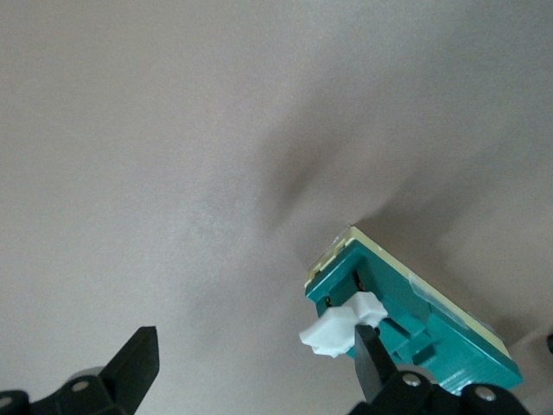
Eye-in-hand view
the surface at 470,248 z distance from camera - 19 centimetres.
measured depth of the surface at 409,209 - 18 centimetres.
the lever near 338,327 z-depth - 15 centimetres.
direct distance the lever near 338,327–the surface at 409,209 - 8 centimetres.
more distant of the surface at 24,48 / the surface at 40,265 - The surface at 40,265.
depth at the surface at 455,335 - 17 centimetres.
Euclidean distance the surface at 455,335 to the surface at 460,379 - 3 centimetres.
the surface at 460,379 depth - 18 centimetres.
